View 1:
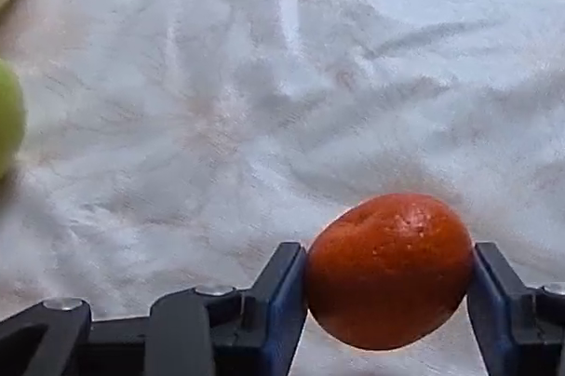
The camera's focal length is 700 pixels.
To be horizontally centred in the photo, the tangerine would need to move left.
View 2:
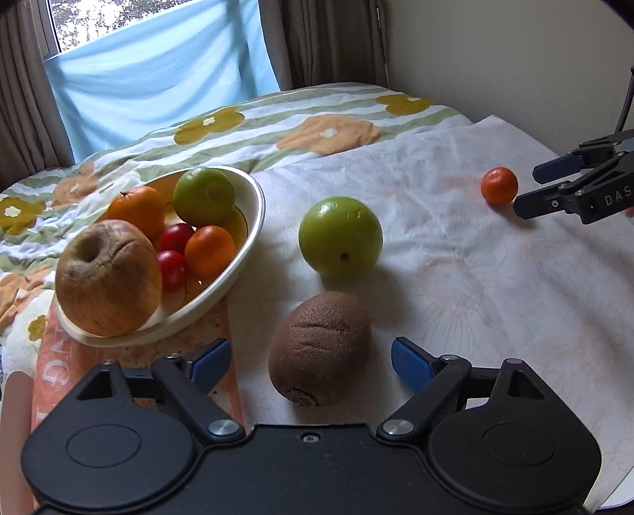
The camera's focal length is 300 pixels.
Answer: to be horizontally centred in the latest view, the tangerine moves right.
